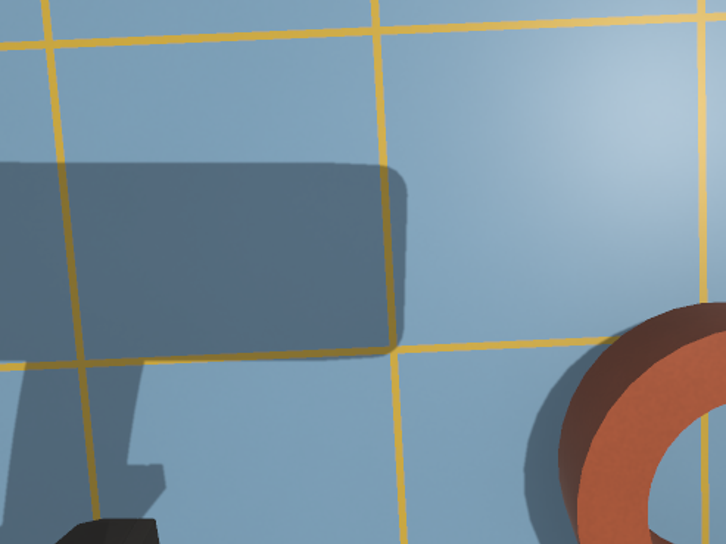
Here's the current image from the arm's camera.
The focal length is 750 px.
The camera is separated from point [516, 466] by 12.0 cm.
The scene depth at point [433, 24] is 11.3 cm.
Looking through the camera, point [150, 22] is about 11.8 cm away.
